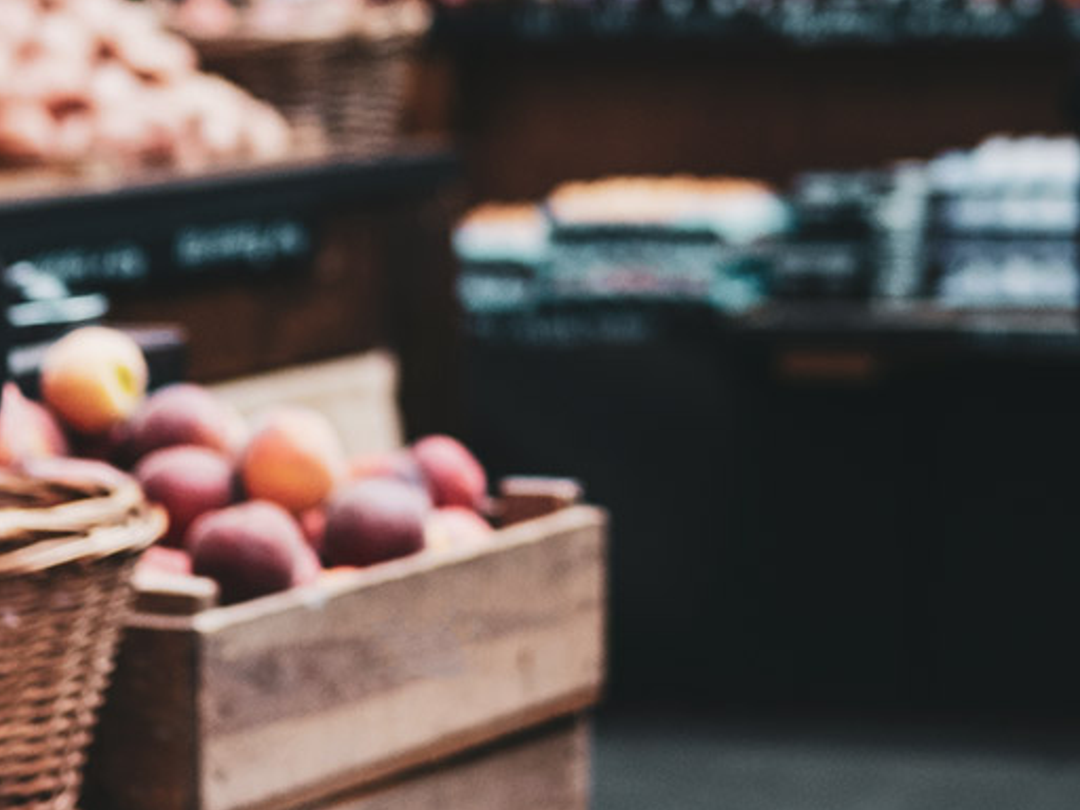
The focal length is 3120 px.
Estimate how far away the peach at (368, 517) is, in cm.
263.9
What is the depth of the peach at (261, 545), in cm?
251.6
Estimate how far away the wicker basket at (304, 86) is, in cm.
478.1
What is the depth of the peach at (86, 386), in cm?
285.5
